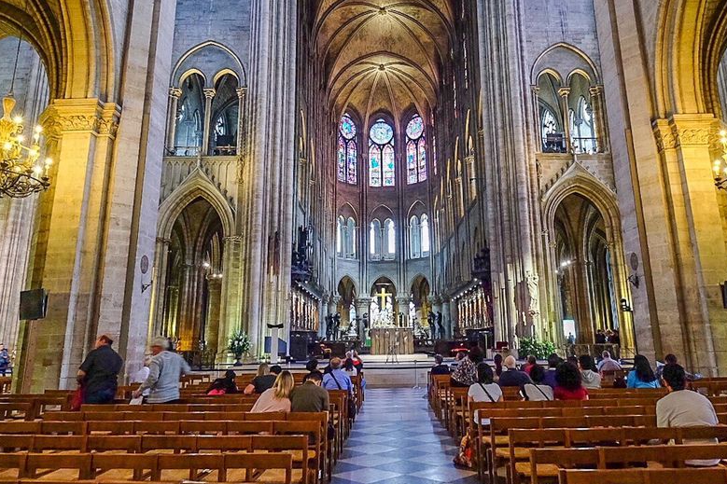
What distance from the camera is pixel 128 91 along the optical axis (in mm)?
9370

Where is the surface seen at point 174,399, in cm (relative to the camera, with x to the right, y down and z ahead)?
(-231, 191, 735)

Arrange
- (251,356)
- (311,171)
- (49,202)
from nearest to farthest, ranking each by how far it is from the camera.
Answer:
1. (49,202)
2. (251,356)
3. (311,171)

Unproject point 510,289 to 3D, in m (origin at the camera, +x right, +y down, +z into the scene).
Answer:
(4.94, 1.54, 19.21)

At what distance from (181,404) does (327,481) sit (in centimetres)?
186

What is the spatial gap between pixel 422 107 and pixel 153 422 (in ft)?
135

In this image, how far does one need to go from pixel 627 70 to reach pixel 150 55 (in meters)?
8.28

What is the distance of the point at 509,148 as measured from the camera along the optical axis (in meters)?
19.7

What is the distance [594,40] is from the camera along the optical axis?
66.9 ft

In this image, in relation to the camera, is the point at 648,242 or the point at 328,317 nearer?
the point at 648,242

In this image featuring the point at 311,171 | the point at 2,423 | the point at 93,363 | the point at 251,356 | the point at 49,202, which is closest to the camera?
the point at 2,423

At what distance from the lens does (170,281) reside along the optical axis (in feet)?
83.1

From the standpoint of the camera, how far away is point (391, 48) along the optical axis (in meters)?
37.9

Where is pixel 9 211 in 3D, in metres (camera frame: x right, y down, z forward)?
(-10.63, -0.99, 17.52)

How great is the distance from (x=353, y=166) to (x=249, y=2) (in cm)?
2459

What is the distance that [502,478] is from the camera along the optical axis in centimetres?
555

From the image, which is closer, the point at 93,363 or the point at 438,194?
the point at 93,363

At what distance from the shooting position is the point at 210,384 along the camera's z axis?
29.9 ft

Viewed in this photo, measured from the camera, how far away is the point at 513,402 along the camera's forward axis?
5.72 m

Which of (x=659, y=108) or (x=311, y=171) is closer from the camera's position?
(x=659, y=108)

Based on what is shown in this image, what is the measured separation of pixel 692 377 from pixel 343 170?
37834 mm

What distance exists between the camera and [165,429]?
14.9 ft

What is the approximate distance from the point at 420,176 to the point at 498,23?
23.8 m
